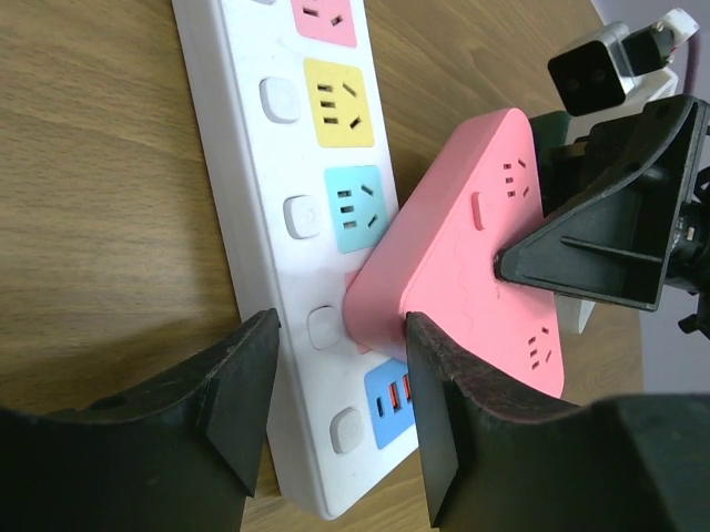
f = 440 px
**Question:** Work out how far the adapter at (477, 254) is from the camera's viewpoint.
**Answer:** 18 centimeters, roughly.

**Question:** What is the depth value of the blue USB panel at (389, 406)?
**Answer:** Depth: 18 centimeters.

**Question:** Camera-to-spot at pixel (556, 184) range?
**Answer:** Its depth is about 26 centimeters.

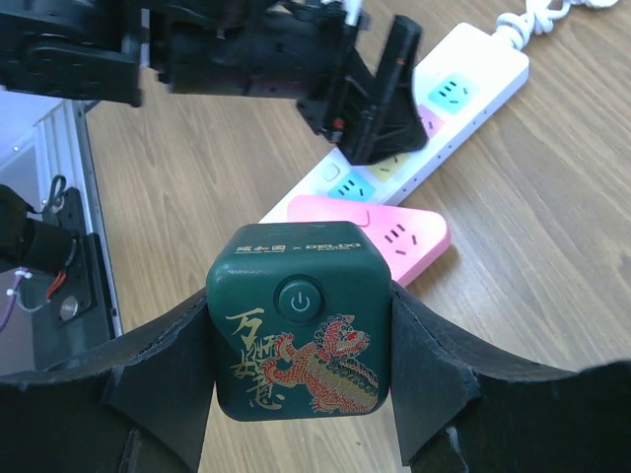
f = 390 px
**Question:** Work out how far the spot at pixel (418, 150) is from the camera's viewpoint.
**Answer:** 34 centimeters, roughly.

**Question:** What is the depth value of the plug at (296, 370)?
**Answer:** Depth: 12 centimeters.

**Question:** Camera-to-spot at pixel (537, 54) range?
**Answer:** Its depth is about 35 centimeters.

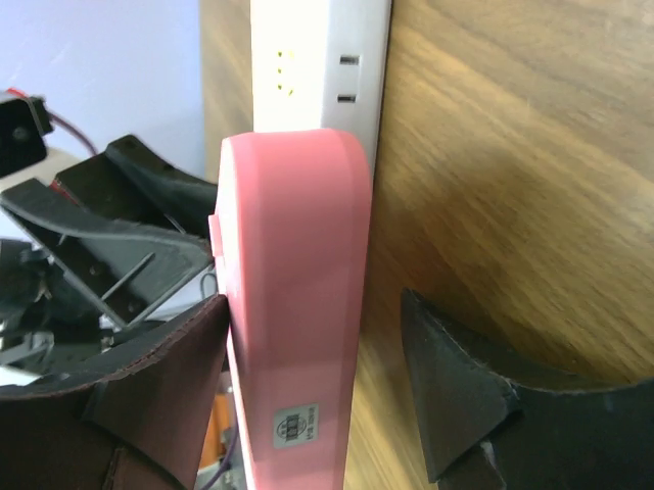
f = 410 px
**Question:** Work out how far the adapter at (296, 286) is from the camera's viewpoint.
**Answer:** 9 centimeters, roughly.

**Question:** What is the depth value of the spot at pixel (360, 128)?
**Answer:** Depth: 14 centimeters.

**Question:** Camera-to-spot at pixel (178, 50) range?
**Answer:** Its depth is about 54 centimeters.

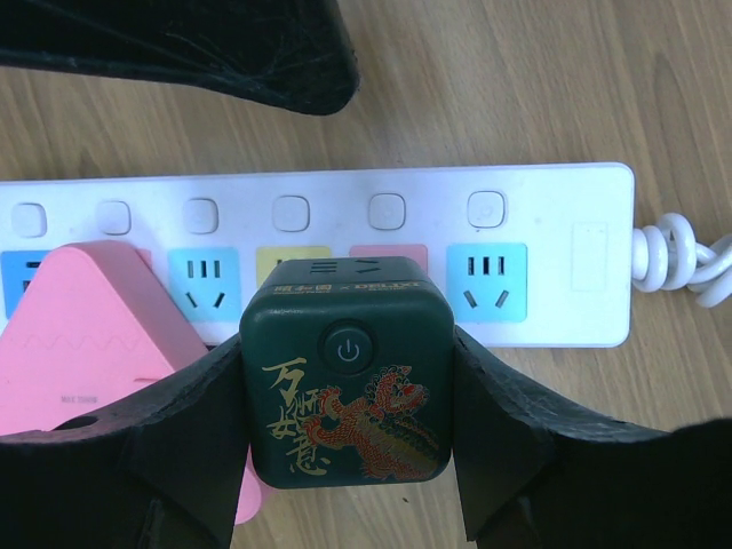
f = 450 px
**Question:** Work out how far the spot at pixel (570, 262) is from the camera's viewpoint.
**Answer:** 19 centimeters, roughly.

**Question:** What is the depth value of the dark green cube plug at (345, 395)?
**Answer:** Depth: 12 centimeters.

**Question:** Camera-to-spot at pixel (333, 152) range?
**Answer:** Its depth is about 22 centimeters.

